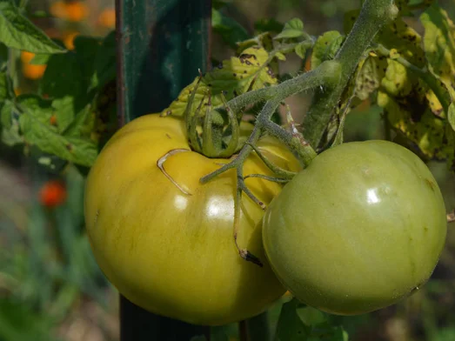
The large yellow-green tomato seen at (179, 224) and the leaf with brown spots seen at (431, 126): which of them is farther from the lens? The leaf with brown spots
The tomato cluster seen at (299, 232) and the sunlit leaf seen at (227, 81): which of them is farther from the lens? The sunlit leaf
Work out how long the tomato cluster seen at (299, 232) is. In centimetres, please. About 14.7 centimetres
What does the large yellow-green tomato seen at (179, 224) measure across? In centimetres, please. About 9.4 centimetres
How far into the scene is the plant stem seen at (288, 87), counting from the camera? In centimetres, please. About 41.8 centimetres
